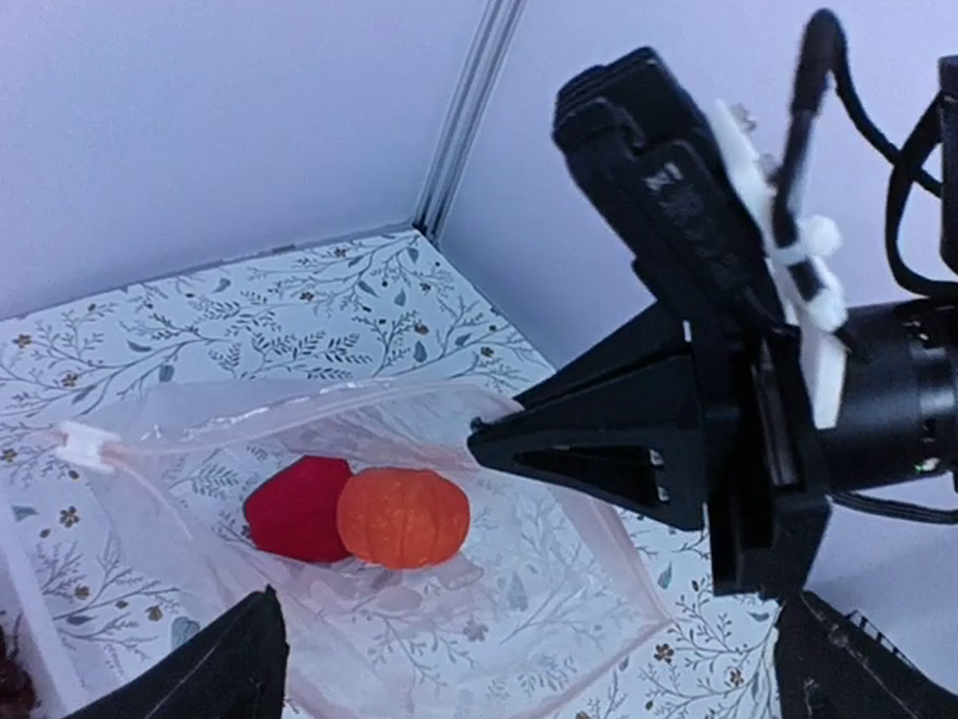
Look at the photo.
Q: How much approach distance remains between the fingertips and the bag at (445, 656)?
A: 17.0 cm or so.
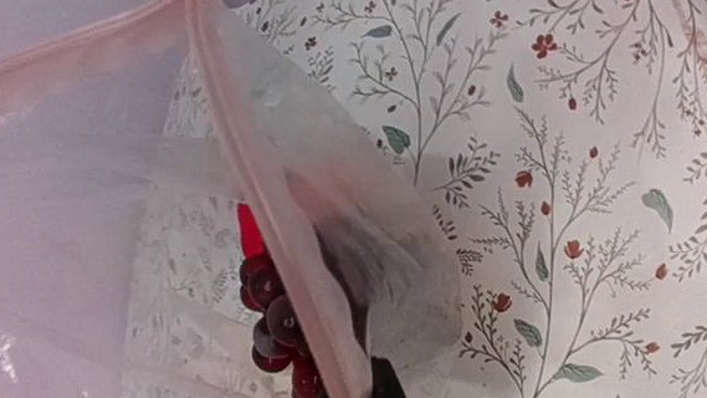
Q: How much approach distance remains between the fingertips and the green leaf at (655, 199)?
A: 11.4 cm or so.
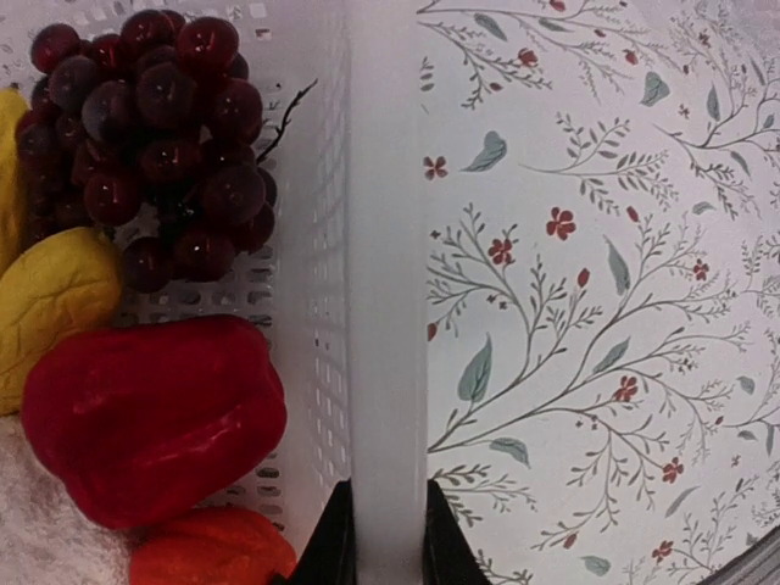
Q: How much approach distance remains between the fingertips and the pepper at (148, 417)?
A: 1.5 cm or so.
